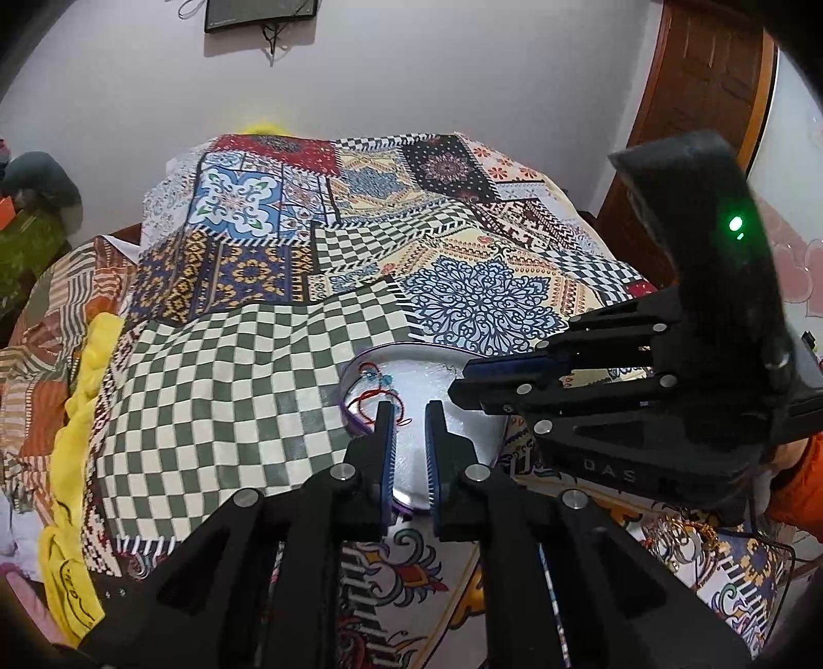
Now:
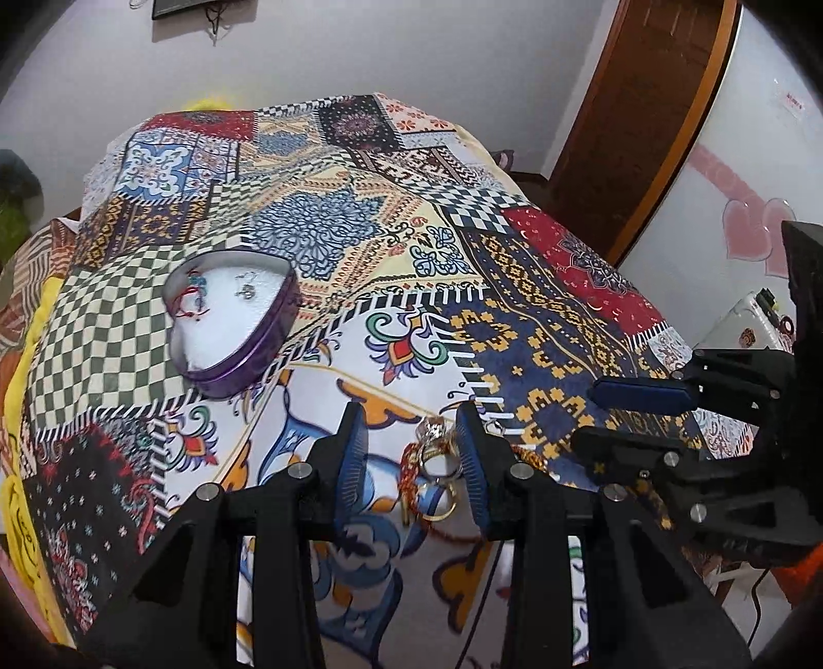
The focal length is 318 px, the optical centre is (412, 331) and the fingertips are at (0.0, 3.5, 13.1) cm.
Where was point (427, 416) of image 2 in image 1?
[647, 513]
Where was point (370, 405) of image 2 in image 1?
[614, 511]
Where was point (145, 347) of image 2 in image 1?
[300, 453]
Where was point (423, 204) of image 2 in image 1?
[586, 290]
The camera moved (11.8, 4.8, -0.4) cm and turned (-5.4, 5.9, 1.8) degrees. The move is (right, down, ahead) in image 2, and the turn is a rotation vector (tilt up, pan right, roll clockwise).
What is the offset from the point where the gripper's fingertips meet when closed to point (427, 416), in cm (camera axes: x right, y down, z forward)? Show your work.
Same point in image 1: (647, 513)
Lens distortion: too large to triangulate
Estimated depth ≈ 14.9 cm
Right of the camera = (x - centre x) * depth / focal length = (427 - 412) * 14.9 / 318 = 0.7 cm
Down from the camera = (y - centre y) * depth / focal length = (416 - 331) * 14.9 / 318 = 4.0 cm
Offset = (right, down, depth) - fingertips = (0.7, 4.0, 14.9) - (0.0, 3.5, 13.1) = (0.7, 0.5, 1.8) cm
Would closing now pinch that exact spot? no
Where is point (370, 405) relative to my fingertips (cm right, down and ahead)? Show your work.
Same point in image 1: (614, 511)
Lens distortion: too large to triangulate
Estimated depth ≈ 14.8 cm
Right of the camera = (x - centre x) * depth / focal length = (370 - 412) * 14.8 / 318 = -2.0 cm
Down from the camera = (y - centre y) * depth / focal length = (405 - 331) * 14.8 / 318 = 3.4 cm
Offset = (right, down, depth) - fingertips = (-2.0, 3.4, 14.8) - (0.0, 3.5, 13.1) = (-2.0, -0.1, 1.7) cm
Would closing now pinch that exact spot? no
